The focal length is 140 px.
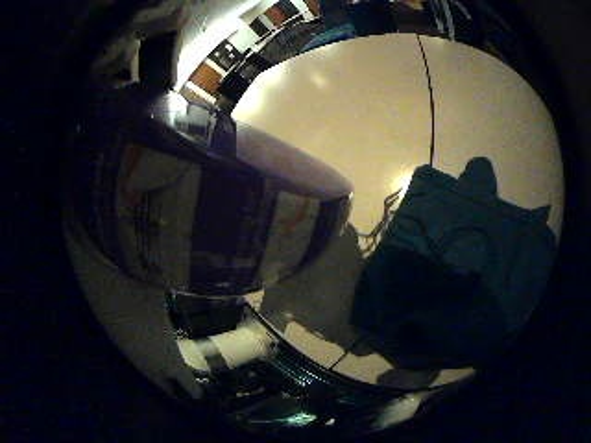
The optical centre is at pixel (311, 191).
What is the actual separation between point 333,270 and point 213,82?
373.9 centimetres

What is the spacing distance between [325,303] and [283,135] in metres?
0.381

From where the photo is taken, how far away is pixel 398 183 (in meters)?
0.174

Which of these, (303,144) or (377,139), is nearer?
(377,139)

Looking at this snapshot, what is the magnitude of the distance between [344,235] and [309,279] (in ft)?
0.294

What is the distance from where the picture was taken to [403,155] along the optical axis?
182 millimetres

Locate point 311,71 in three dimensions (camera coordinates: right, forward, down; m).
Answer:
(-0.011, 0.457, -0.457)

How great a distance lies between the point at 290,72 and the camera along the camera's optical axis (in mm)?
567

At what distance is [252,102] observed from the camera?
68.7 cm

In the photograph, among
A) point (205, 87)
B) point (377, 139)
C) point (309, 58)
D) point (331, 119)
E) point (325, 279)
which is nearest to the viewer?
point (325, 279)

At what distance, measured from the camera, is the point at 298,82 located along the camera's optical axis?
46.8cm

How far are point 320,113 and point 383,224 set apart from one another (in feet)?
0.926

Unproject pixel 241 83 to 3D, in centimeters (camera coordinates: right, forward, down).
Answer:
(-91.3, 136.2, -126.9)

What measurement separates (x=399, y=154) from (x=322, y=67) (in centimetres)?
47.3

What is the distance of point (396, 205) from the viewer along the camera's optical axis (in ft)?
0.532

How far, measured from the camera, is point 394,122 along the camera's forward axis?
0.679ft

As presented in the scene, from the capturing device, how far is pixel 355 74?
30.8cm

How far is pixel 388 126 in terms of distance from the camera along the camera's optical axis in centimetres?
21.1

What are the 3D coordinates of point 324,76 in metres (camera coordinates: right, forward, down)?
(0.034, 0.386, -0.360)

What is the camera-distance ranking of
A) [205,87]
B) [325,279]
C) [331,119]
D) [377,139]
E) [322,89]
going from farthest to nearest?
1. [205,87]
2. [322,89]
3. [331,119]
4. [377,139]
5. [325,279]

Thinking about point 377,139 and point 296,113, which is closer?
point 377,139

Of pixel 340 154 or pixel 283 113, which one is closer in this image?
pixel 340 154

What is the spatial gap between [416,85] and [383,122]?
130 millimetres
